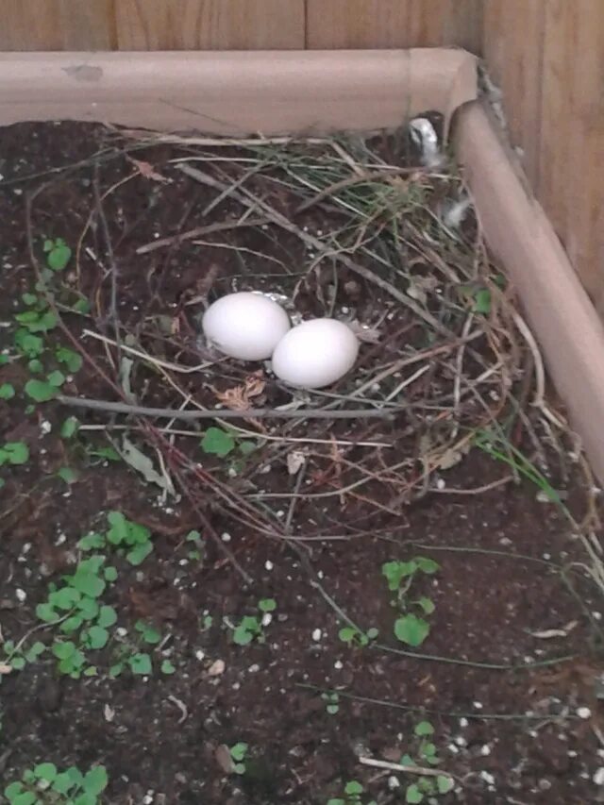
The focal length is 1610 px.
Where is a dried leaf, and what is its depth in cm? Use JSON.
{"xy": [142, 464], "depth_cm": 67.5}
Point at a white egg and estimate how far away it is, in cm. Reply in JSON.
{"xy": [245, 326], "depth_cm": 69.5}
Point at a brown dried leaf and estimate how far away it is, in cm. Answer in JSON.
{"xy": [243, 393], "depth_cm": 70.0}
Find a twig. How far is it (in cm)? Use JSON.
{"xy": [223, 411], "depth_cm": 68.4}
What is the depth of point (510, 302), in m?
0.73
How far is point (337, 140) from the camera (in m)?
0.78
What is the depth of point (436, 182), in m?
0.77
